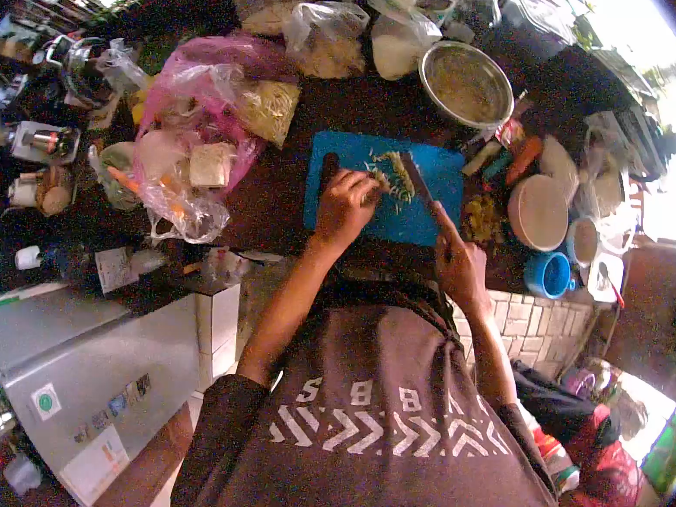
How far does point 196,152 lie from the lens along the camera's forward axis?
429mm

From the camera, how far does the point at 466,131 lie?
1.491 ft

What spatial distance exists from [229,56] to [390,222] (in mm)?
476

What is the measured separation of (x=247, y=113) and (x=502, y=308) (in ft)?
5.985

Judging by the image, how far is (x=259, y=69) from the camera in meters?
0.418

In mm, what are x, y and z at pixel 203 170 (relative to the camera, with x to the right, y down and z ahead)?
(-252, -159, 438)

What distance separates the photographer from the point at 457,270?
397 mm

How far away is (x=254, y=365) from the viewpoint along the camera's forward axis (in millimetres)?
327

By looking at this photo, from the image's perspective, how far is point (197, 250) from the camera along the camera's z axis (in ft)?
3.427

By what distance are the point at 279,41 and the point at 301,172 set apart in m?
0.313

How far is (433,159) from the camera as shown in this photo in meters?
0.458

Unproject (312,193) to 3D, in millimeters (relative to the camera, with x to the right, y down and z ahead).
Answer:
(-45, -105, 459)

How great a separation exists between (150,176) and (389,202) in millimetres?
470

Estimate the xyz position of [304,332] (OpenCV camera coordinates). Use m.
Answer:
(-0.047, 0.112, 0.362)

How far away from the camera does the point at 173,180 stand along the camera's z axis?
0.430 metres

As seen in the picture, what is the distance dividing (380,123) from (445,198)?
0.186 meters

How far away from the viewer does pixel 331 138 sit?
45.2cm

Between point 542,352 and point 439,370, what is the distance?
7.388 ft
